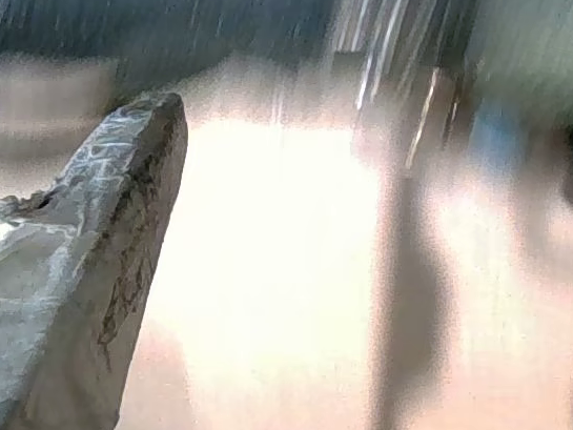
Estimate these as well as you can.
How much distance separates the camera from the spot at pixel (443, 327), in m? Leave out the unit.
0.28
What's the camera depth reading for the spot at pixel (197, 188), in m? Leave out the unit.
0.33
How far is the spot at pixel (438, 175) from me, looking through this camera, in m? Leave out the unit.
0.25
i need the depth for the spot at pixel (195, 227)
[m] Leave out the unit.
0.35
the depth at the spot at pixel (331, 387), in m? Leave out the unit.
0.33
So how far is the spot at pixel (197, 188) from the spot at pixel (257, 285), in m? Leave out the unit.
0.05
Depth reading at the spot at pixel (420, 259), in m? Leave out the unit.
0.27
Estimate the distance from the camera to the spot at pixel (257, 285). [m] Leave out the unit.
0.33
